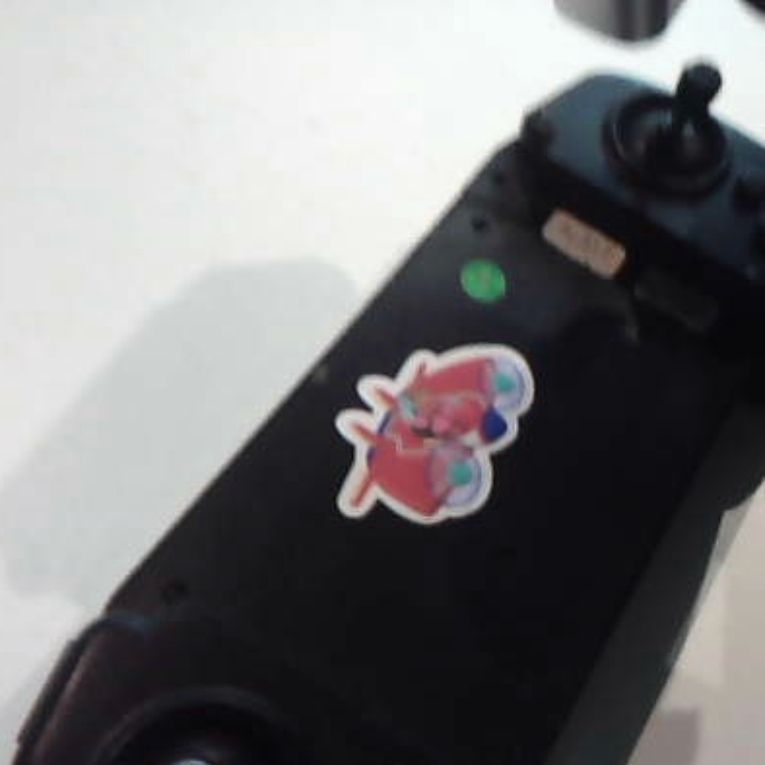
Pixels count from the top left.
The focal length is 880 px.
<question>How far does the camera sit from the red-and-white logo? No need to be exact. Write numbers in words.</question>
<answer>Seven inches</answer>
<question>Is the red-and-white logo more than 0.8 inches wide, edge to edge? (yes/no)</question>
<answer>Yes</answer>
